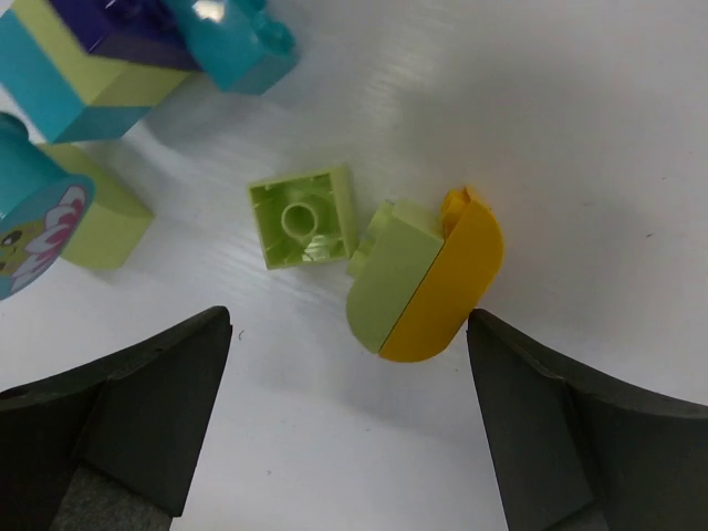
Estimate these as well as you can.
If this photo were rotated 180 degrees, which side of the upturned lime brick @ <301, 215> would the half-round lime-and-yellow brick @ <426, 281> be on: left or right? Left.
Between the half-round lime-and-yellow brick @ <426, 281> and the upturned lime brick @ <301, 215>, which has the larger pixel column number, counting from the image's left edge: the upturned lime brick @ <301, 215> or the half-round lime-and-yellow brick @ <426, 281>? The half-round lime-and-yellow brick.
